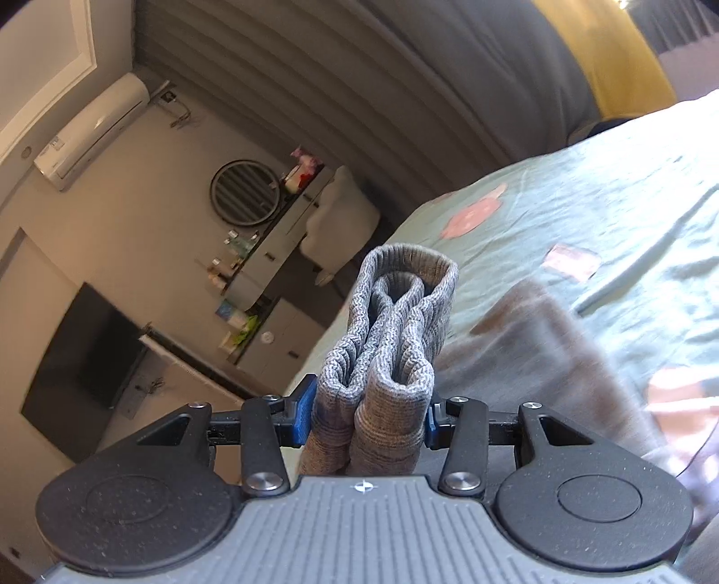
The segment joining the surface at (540, 128) and the surface at (387, 566) has a length of 1317 mm.
The segment joining the surface at (506, 146) and the surface at (246, 160) has a length of 1583 mm.
The segment joining the surface at (496, 235) and the surface at (122, 81) has a length of 2486 mm.
Comparing the surface at (387, 566) with the surface at (496, 235), the nearer to the camera is the surface at (387, 566).
The surface at (176, 88) lies at roughly 1794 mm from the camera.
The surface at (122, 81) is farther from the camera than the surface at (540, 128) by 463 mm.
